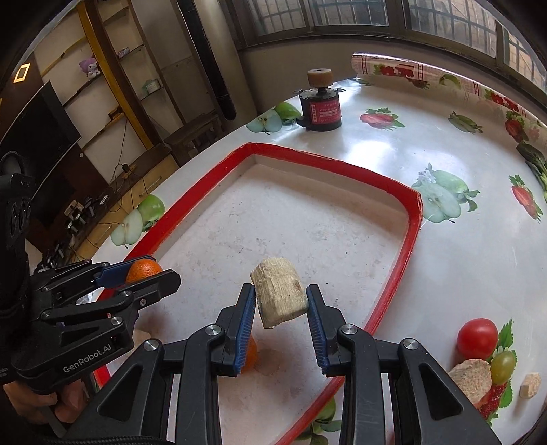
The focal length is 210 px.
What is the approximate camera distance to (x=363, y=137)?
250mm

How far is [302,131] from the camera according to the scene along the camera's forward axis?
28.8 cm

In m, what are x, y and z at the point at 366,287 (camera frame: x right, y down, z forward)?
(0.064, 0.038, 0.141)

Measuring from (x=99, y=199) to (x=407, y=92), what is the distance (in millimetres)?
2137

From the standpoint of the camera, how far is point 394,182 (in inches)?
6.05

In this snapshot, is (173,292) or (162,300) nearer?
(173,292)

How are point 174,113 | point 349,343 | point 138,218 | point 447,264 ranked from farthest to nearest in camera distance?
1. point 174,113
2. point 138,218
3. point 447,264
4. point 349,343

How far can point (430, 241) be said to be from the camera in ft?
0.485

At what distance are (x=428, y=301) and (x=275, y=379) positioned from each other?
0.404 feet

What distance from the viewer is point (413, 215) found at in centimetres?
14.4

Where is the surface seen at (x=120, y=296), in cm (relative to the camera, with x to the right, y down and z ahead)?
(-9.7, 3.7, 9.8)

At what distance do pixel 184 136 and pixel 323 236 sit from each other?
4.686 ft

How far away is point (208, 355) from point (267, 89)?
2057mm

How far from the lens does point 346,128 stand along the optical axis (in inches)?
10.73

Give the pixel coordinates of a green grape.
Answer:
(503,366)

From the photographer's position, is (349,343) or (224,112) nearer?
(349,343)

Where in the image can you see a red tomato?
(477, 337)

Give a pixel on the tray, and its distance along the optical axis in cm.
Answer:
[328, 164], 19.1 cm

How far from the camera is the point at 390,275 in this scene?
135 millimetres

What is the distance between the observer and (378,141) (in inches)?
9.45
